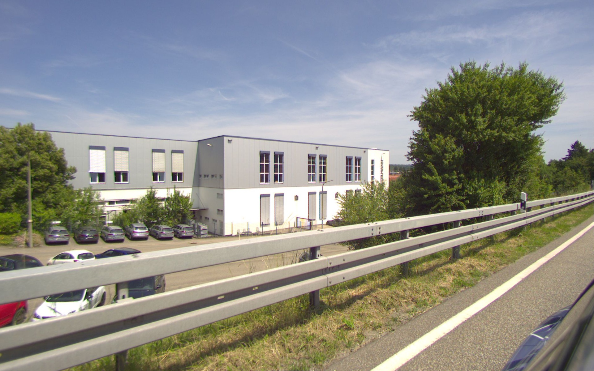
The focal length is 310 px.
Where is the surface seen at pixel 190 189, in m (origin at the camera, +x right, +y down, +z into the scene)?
(-17.95, 1.17, 53.62)

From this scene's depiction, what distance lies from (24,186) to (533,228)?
134 feet

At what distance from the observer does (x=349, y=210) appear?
65.2 ft

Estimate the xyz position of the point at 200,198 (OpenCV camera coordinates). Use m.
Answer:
(-16.25, 2.72, 53.95)

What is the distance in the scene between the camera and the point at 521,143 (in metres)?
20.0

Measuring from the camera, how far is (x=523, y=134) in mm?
20516

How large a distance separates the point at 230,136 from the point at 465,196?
3610cm

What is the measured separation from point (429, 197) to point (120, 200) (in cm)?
4438

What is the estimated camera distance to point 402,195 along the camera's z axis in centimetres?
1905

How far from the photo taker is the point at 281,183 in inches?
2130

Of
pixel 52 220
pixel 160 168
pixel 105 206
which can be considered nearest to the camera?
pixel 52 220

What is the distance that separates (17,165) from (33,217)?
550 cm

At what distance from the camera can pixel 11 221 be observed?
2955 centimetres

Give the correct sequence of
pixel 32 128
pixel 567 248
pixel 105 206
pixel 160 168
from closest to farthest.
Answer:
1. pixel 567 248
2. pixel 32 128
3. pixel 105 206
4. pixel 160 168

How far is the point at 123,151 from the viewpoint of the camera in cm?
4673

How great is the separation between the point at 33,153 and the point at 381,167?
208ft

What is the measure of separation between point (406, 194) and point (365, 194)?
2.71m

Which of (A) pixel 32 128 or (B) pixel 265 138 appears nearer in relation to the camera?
(A) pixel 32 128

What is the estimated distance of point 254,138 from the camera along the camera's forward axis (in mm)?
50356

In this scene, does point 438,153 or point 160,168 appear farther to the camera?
point 160,168

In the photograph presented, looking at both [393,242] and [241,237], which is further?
[241,237]

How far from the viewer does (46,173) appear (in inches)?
1320

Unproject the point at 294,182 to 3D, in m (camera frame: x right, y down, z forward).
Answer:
(0.30, 0.03, 56.01)
